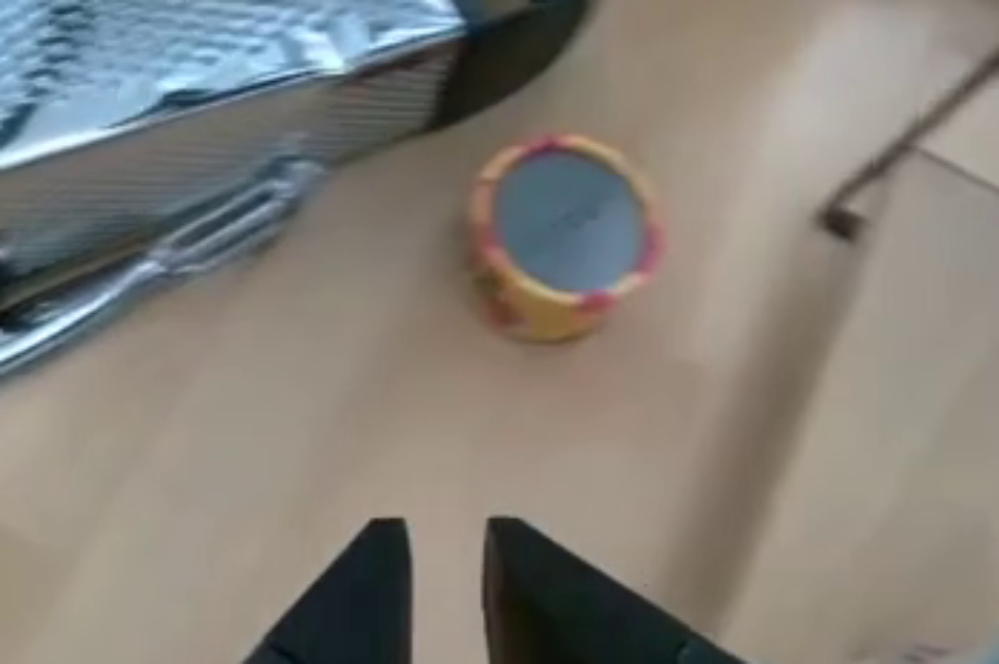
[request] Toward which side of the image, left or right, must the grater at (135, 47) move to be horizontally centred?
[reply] right
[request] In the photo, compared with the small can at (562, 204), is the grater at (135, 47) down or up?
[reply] up
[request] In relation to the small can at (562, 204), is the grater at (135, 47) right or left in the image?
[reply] left
